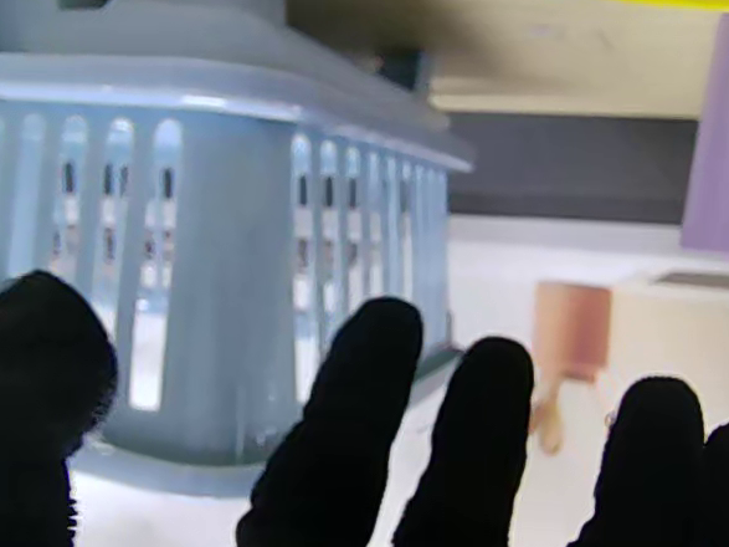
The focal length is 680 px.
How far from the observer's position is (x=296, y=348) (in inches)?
9.96

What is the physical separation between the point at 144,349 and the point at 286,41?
11.8 centimetres

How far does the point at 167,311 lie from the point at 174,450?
0.156ft

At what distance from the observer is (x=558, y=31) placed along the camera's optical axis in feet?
1.140

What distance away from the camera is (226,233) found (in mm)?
235

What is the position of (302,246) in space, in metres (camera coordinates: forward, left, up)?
(0.261, 0.023, 0.010)

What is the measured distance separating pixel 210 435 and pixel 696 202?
0.197 meters

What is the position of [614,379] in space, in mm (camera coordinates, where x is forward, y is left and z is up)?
(602, -225, -96)

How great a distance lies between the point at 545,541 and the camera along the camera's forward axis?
63.1 centimetres

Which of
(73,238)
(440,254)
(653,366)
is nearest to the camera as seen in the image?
(73,238)

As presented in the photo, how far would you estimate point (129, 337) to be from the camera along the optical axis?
241 mm

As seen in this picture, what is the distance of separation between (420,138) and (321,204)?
0.283 feet

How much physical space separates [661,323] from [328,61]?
0.426 m

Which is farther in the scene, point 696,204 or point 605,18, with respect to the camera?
point 605,18

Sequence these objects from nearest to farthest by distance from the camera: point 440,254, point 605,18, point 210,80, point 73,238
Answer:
point 210,80, point 73,238, point 605,18, point 440,254

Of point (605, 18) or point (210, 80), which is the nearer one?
point (210, 80)

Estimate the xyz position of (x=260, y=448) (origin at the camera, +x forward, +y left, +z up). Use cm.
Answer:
(23.3, 3.6, -6.1)

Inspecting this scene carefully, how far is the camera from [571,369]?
0.622m

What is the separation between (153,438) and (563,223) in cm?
46.1

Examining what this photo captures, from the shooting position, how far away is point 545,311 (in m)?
0.631

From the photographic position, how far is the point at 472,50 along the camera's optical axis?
0.400 meters

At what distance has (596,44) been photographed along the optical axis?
361 millimetres
